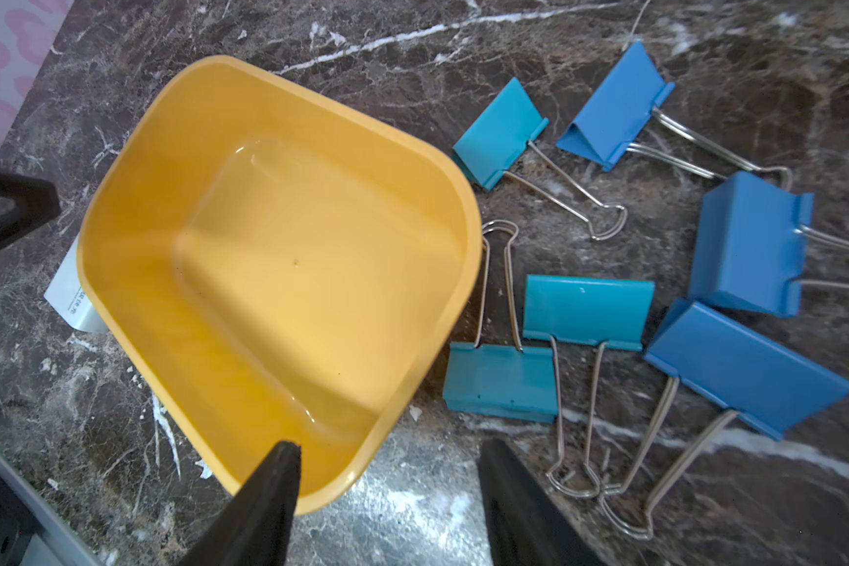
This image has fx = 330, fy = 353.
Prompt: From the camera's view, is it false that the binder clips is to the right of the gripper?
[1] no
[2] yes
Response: [1]

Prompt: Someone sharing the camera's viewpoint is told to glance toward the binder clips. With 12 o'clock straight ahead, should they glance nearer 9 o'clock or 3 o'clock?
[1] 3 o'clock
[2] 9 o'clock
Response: [1]

